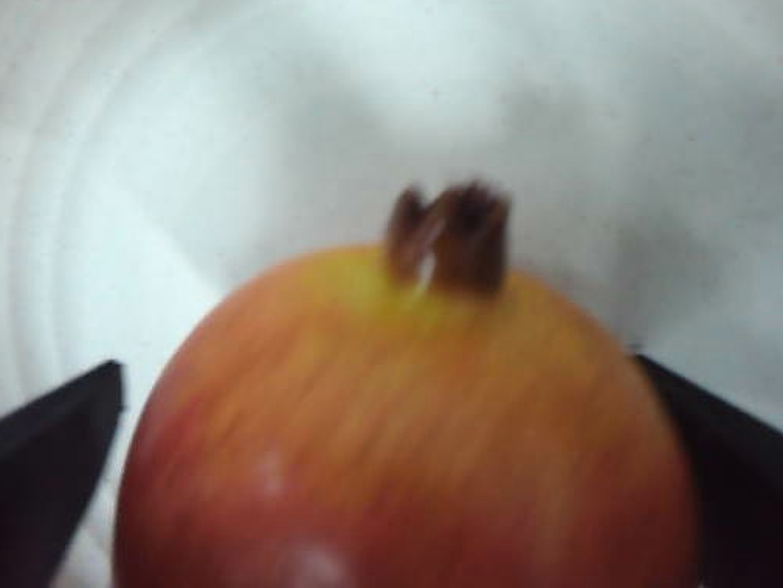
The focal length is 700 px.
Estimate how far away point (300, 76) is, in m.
0.129
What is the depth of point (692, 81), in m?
0.113
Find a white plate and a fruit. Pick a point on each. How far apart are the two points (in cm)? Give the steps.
White plate: at (193, 87), depth ≈ 13.4 cm
Fruit: at (399, 413), depth ≈ 8.3 cm
Gap across the image ≈ 6.1 cm
Depth gap = 13.4 − 8.3 = 5.1 cm
Total distance = √(gap across the image² + depth gap²) = √(6.1² + 5.1²) = 8.0 cm
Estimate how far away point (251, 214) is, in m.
0.138
